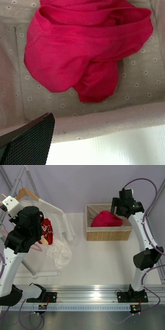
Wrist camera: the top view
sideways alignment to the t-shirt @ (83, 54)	1.8 inches left.
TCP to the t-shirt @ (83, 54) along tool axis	7.5 inches.
